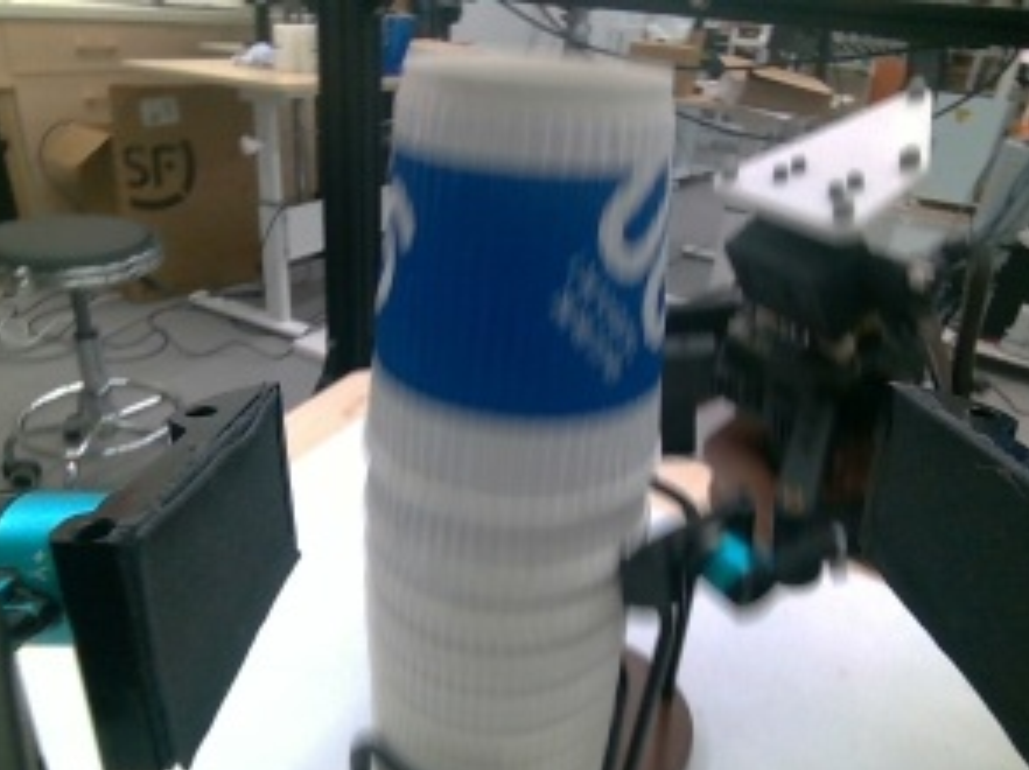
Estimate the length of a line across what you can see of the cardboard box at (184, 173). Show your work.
True size ≈ 61.5 cm
Edges: (181, 90), (190, 289)
Size in pixels = √((190 - 181)² + (289 - 90)²) = 199 px
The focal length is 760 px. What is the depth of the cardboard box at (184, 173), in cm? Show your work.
Distance = focal length · true size / size in pixels = 760 · 61.5 / 199 = 234.9 cm
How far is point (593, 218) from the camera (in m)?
0.150
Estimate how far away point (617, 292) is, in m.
0.158
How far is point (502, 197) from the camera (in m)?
0.147
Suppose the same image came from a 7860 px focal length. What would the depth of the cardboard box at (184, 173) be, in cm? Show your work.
Distance = focal length · true size / size in pixels = 7860 · 61.5 / 199 = 2429.1 cm
